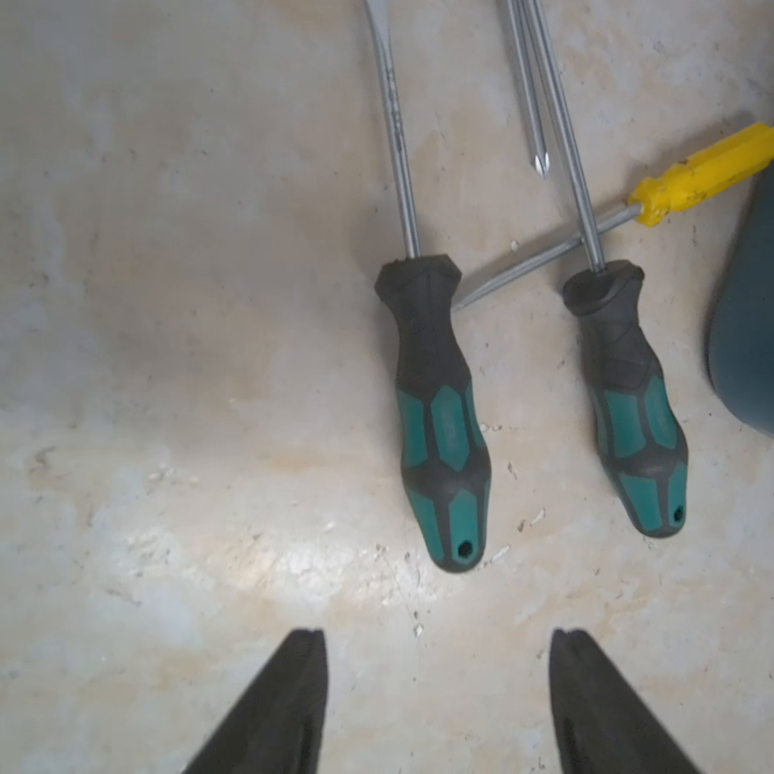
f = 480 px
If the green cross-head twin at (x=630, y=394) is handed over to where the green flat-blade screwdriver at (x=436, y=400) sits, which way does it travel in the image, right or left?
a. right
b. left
b
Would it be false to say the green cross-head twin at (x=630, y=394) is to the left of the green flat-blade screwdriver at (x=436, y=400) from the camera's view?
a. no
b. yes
b
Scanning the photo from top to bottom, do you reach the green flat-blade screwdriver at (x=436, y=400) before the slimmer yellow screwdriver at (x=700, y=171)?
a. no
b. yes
a
